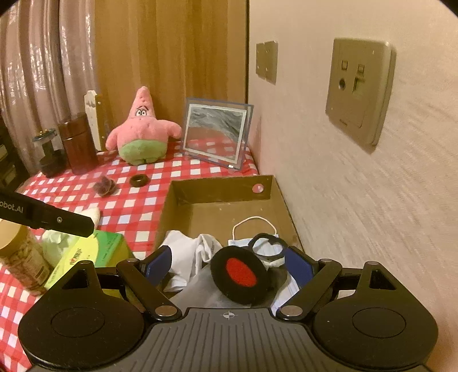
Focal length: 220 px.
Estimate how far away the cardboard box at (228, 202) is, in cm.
44.7
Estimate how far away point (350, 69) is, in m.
0.137
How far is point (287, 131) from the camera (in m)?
0.341
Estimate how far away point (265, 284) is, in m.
0.263
